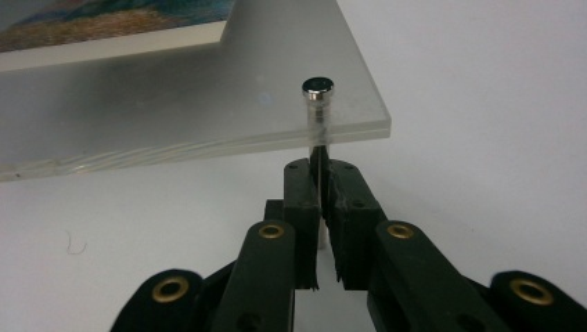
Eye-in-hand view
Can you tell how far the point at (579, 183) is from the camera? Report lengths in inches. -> 4.8 in
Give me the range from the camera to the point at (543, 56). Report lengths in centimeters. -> 16.6 cm
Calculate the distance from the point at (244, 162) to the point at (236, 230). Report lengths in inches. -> 1.4 in
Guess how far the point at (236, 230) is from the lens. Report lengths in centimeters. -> 12.9 cm
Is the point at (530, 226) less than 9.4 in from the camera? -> yes
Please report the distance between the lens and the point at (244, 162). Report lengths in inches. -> 5.9 in
